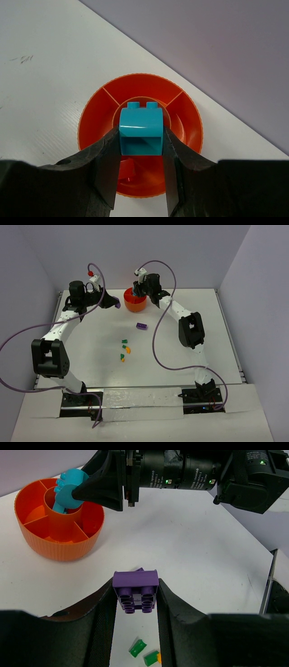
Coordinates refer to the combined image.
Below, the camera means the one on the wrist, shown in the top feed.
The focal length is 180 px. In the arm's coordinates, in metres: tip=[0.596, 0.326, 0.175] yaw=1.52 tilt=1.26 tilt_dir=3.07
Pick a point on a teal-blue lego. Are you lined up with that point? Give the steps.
Teal-blue lego: pixel (140, 131)
Spot straight below the gripper: (141, 129)
Error right in the picture ≈ -0.001 m
Error up in the picture ≈ -0.004 m
Picture right, in the arm's axes = (cos(yaw), sin(yaw)) = (cos(1.52), sin(1.52)) = (0.051, 0.999)
Picture up, in the arm's axes = (-sin(yaw), cos(yaw)) = (-0.999, 0.051)
Move = error right × picture right + error up × picture up = -0.001 × (0.051, 0.999) + (-0.004) × (-0.999, 0.051) = (0.004, -0.001) m
New position = tip + move = (0.596, 0.326) + (0.004, -0.001) = (0.600, 0.325) m
Length of the move = √(0.004² + (-0.001)²) = 0.004 m
Lined up (within 0.02 m)? 0.004 < 0.02, so yes
